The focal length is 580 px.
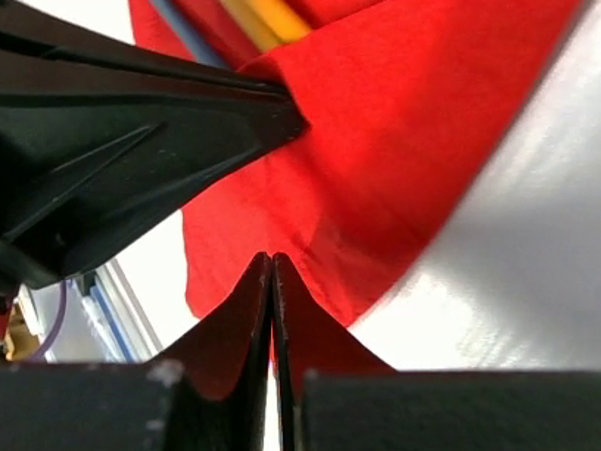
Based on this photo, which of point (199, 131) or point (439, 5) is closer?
point (439, 5)

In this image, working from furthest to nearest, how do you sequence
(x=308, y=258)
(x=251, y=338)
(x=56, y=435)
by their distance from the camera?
(x=308, y=258) > (x=251, y=338) > (x=56, y=435)

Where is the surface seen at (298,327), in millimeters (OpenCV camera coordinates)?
(0, 17, 95)

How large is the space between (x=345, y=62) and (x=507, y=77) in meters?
0.040

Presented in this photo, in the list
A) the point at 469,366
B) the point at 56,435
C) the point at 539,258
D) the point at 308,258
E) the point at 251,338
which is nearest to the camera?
the point at 56,435

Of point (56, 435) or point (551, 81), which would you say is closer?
point (56, 435)

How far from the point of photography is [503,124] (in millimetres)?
107

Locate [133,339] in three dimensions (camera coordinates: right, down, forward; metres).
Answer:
(-0.118, 0.080, 0.406)

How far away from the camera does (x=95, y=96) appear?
127 mm

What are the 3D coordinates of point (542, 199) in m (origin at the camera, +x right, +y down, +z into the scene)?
(0.044, -0.005, 0.106)

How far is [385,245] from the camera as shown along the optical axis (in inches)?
5.63

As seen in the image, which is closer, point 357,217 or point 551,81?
point 551,81

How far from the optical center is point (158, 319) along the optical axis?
1.114 ft

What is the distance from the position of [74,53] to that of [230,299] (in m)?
0.071

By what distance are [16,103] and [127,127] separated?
2.7 centimetres

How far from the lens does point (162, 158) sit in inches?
5.90

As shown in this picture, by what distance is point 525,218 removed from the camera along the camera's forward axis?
111 mm

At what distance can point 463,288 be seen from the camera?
0.129 metres

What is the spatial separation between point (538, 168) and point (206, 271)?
0.491 ft

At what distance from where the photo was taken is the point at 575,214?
102 millimetres

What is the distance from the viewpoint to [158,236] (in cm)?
29.8

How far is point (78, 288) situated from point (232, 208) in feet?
1.050

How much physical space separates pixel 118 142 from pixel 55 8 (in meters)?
0.254
